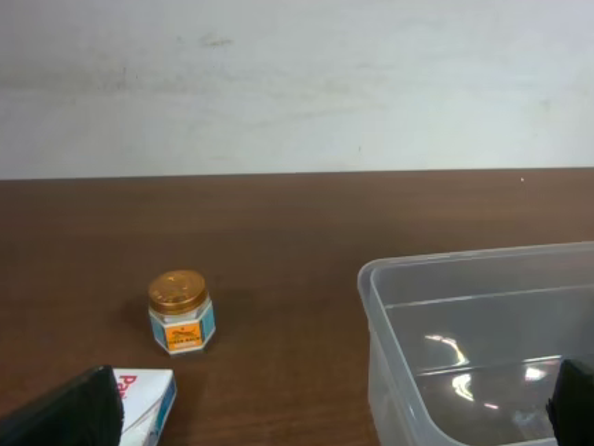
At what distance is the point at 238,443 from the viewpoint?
269mm

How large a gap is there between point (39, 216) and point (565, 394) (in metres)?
0.555

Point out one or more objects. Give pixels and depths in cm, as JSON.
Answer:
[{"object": "small jar", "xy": [180, 311], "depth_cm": 31.4}]

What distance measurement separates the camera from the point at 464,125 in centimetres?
61.3

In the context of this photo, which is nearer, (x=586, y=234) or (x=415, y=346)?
(x=415, y=346)

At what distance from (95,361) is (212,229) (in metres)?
0.196

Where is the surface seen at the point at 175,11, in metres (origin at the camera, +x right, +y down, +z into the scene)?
(-0.138, -0.243, 0.531)

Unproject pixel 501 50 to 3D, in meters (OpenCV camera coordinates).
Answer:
(0.271, -0.230, 0.569)

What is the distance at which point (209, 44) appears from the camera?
1.801ft

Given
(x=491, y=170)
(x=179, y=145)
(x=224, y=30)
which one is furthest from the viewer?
(x=491, y=170)

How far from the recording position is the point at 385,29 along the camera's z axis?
1.810ft

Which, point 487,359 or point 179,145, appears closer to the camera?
point 487,359

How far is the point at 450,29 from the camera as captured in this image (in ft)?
1.819

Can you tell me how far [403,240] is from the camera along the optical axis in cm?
47.0

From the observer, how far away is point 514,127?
0.619 metres

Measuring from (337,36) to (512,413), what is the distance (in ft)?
1.506

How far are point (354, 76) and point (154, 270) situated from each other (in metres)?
0.344

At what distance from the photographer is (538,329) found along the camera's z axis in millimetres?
297
